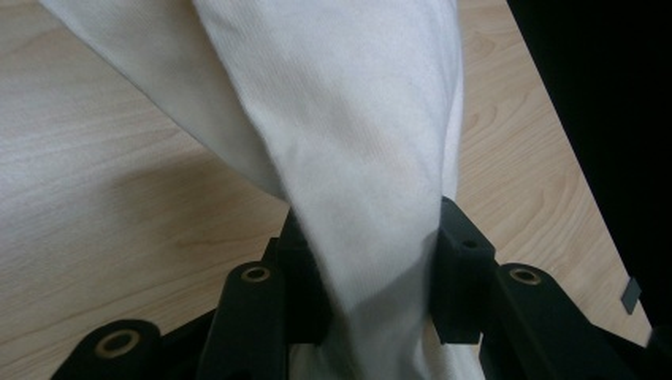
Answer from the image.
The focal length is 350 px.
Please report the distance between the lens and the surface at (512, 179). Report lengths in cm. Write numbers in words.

thirty-two centimetres

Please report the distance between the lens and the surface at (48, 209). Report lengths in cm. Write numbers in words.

fifteen centimetres

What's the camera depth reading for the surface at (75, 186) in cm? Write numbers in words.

sixteen centimetres

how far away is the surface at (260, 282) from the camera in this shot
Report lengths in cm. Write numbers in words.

seven centimetres

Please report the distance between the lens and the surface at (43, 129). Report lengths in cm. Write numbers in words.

sixteen centimetres

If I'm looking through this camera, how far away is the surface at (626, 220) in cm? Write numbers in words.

forty-two centimetres

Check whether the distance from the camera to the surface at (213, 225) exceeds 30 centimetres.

no

